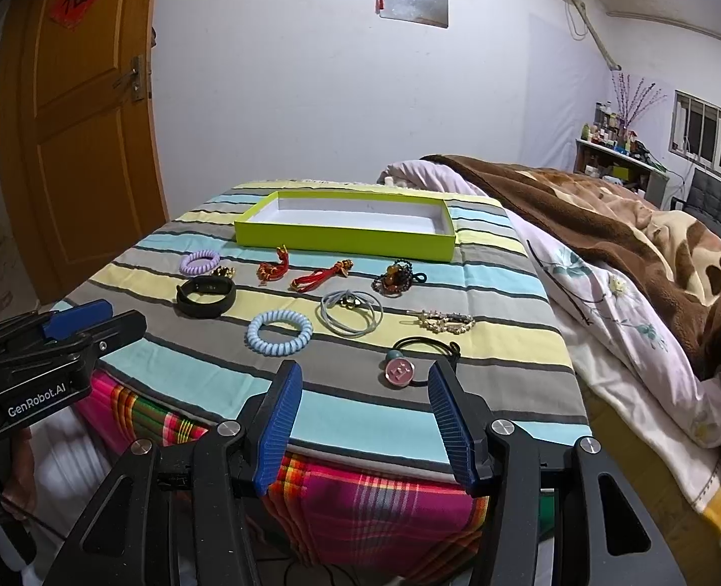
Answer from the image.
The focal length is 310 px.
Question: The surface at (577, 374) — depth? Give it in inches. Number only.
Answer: 15.2

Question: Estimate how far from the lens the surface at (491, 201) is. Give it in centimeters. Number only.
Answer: 56.7

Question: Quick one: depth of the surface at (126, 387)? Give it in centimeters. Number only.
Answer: 18.6

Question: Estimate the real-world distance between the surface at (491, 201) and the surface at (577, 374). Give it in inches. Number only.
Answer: 14.6

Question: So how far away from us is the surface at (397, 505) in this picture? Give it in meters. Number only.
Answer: 0.139

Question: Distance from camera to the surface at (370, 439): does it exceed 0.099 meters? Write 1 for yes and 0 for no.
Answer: 1

